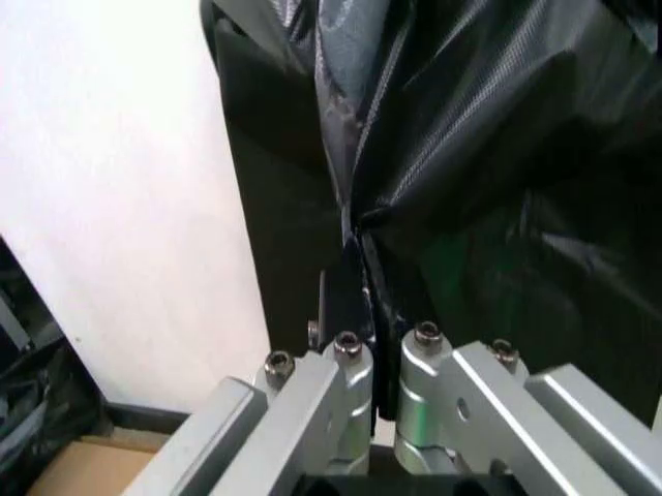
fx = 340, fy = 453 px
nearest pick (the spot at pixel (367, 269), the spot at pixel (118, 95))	The spot at pixel (367, 269)
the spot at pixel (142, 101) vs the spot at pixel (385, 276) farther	The spot at pixel (142, 101)
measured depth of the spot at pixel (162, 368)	23.7in
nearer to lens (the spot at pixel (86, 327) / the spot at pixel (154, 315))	The spot at pixel (154, 315)
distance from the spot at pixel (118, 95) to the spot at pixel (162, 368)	14.6in
